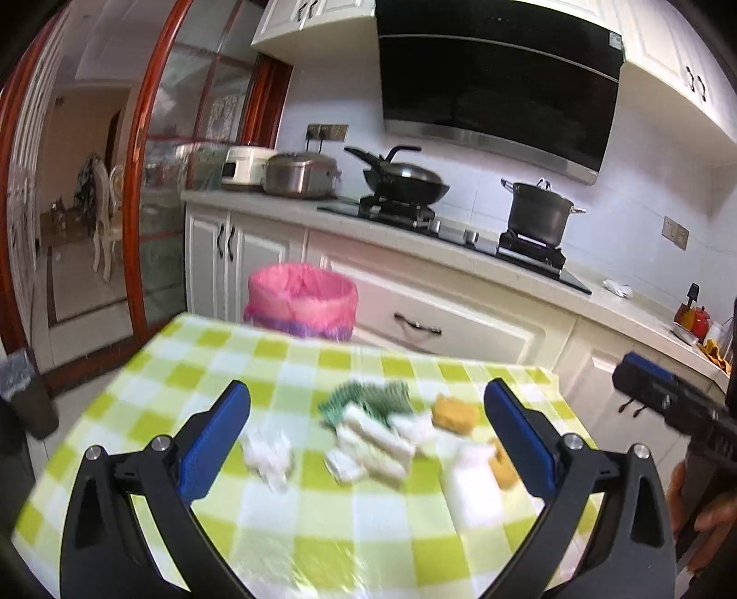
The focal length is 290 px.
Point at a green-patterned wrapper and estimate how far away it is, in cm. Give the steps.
Pixel: (369, 403)
Edges: (318, 405), (410, 402)
Span in the image = √((410 − 318)² + (405 − 402)²) = 92 px
True span ≈ 11.1 cm
Depth = focal length × true span / span in the image = 290 × 11.1 / 92 = 35.0 cm
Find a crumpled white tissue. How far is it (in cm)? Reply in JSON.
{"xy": [269, 454], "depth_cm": 24.5}
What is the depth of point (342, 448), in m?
0.282
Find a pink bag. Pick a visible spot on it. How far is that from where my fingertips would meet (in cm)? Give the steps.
Where the fingertips would meet: pixel (366, 377), depth ≈ 13.1 cm
Pink bag: pixel (301, 300), depth ≈ 51.4 cm
Ahead = object depth − fingertip depth = 51.4 − 13.1 = 38.3 cm
Right of the fingertips ≈ -12.0 cm
Down from the fingertips ≈ -4.1 cm
Total distance = √(ahead² + right² + down²) = √(38.3² + (-12.0)² + (-4.1)²) = 40.3 cm
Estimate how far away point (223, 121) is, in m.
1.178
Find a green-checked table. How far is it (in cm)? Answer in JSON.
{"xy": [152, 392], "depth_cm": 30.1}
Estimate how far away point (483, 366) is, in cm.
55.1
